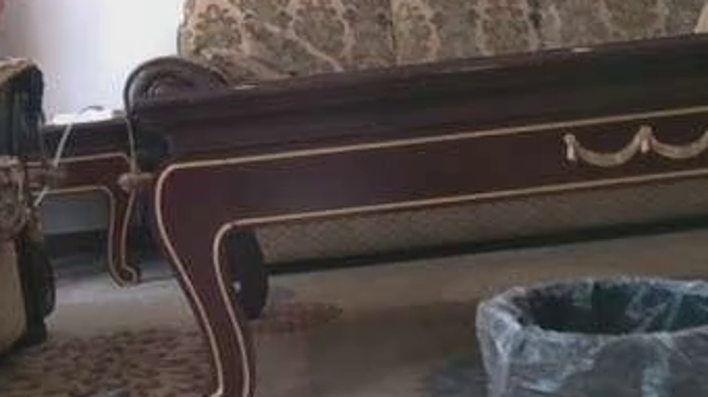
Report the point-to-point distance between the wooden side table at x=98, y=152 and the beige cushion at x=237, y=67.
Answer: 485 millimeters
